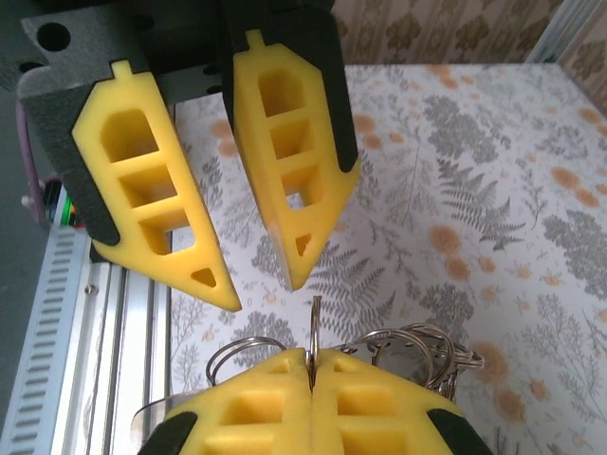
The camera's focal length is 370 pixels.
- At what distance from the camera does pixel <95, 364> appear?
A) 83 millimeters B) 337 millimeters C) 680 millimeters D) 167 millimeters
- B
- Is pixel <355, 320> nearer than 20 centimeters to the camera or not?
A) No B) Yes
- A
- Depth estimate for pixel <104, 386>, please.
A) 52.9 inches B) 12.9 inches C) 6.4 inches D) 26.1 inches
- B
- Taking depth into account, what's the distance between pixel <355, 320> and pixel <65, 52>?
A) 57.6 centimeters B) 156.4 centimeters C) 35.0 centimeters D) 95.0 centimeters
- C
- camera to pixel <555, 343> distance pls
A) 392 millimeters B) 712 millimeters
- A
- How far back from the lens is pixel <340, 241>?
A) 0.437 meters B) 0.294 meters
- A
